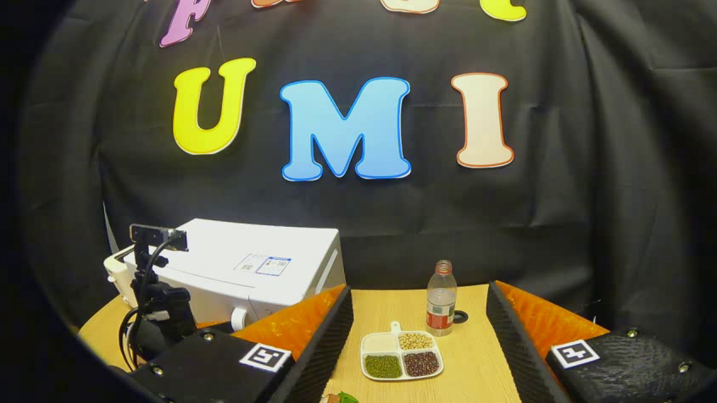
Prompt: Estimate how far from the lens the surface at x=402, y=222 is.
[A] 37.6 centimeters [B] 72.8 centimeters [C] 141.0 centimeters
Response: B

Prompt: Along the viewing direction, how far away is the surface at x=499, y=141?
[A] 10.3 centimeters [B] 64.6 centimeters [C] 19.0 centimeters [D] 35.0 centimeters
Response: B

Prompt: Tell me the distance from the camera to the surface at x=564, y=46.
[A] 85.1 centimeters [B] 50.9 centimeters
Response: B

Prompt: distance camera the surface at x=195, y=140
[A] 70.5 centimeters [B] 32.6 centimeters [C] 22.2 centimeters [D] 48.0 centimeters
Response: A

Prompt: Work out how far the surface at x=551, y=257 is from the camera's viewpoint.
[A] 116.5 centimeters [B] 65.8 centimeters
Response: B

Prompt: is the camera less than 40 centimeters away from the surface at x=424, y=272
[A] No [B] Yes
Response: A

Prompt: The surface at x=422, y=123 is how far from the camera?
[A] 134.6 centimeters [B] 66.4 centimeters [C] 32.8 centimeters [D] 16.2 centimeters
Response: B

